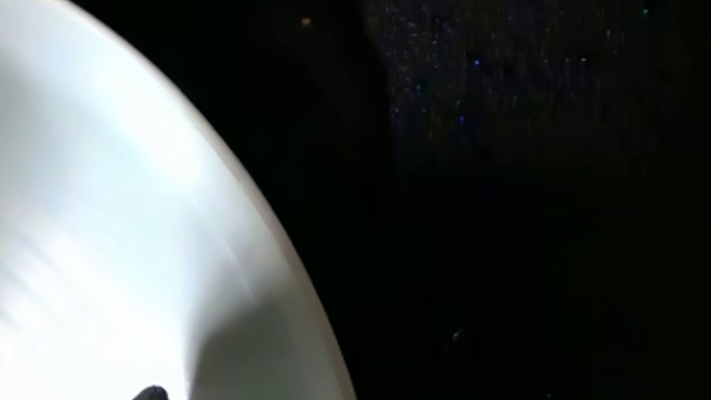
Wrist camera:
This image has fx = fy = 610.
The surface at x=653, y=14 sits 8.9 cm from the camera.
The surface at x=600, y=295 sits 9.2 cm from the camera.
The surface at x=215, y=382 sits 9.6 cm from the camera.
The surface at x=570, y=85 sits 9.1 cm from the camera.
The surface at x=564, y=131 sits 9.2 cm from the camera.
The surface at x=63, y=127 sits 9.9 cm from the camera.
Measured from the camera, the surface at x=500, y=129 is 9.3 cm away.
